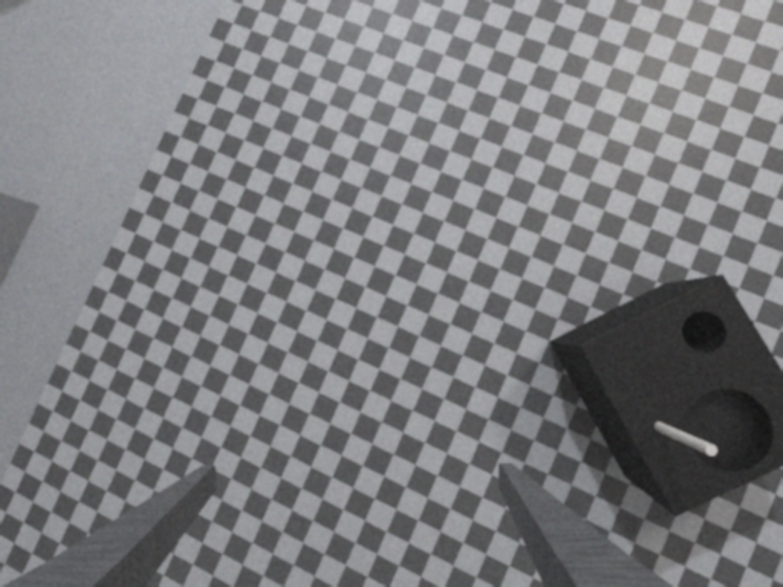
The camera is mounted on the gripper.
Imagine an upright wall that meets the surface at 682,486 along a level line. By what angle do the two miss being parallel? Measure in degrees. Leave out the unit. 90
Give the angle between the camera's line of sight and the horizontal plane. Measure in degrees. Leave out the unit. 84
